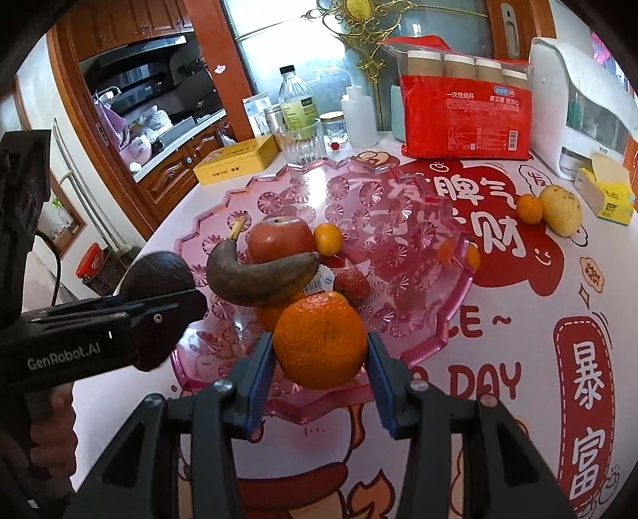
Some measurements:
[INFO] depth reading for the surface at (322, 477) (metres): 0.13
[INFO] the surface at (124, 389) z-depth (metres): 0.21
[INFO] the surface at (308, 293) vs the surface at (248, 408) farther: surface at (308, 293)
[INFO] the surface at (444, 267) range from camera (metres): 0.16
